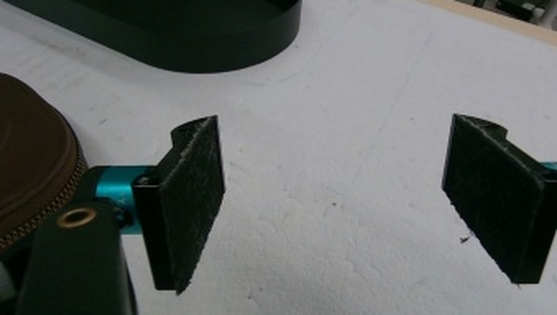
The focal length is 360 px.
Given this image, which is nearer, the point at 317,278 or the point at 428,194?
the point at 317,278

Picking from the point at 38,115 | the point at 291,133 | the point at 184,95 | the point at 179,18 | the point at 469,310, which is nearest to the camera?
the point at 469,310

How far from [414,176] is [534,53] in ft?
0.648

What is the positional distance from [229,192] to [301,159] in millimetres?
45

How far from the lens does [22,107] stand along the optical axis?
186 millimetres

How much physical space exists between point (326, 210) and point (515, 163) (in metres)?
0.112

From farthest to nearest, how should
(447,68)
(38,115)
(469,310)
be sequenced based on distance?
(447,68), (38,115), (469,310)

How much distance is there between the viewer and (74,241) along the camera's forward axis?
0.213 feet

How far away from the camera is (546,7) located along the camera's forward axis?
4.762 ft

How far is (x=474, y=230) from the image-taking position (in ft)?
0.303

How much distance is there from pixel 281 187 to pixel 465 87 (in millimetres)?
165

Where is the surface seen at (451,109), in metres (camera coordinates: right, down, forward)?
(0.119, -0.033, 0.237)

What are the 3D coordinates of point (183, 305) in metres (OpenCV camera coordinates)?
(-0.039, 0.062, 0.151)

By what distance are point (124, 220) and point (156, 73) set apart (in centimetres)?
19.1

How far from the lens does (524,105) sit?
0.242 m

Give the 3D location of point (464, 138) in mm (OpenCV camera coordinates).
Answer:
(52, -5, 96)

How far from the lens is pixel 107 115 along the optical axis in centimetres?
22.3

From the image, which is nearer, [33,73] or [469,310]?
[469,310]

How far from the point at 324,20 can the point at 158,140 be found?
182 mm

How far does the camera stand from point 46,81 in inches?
9.55

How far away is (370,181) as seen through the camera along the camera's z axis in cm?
19.5

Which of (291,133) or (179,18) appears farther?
(179,18)

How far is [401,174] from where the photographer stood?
19.9cm
